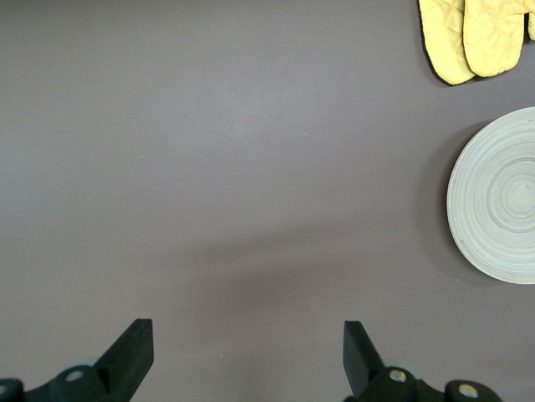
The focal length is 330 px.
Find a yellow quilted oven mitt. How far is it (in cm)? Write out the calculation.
Location: (443, 16)
Opposite edges: (424, 44), (462, 38)
Apparent span = √((462 − 424)² + (44 − 38)²) = 38 px
Physical span ≈ 6.0 cm
Depth = focal length × physical span / apparent span = 330 × 6.0 / 38 = 52.1 cm
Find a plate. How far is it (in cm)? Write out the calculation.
Location: (491, 188)
Opposite edges: (491, 123), (491, 275)
Apparent span = 275 − 123 = 152 px
Physical span ≈ 26.4 cm
Depth = focal length × physical span / apparent span = 330 × 26.4 / 152 = 57.3 cm
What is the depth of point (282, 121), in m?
0.54
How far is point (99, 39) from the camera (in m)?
0.52
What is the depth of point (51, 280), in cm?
57.4
